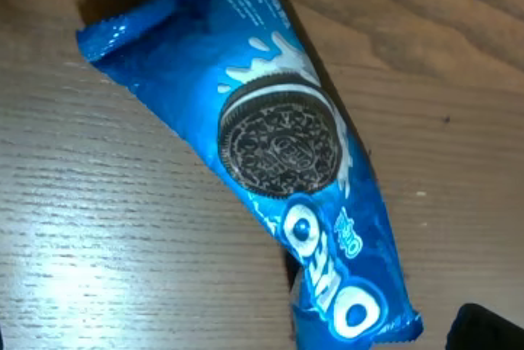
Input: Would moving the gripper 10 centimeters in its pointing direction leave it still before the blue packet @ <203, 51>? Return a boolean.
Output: false
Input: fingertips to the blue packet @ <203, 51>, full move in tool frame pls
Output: left: 0.5 centimeters, up: 4.0 centimeters, forward: 6.8 centimeters
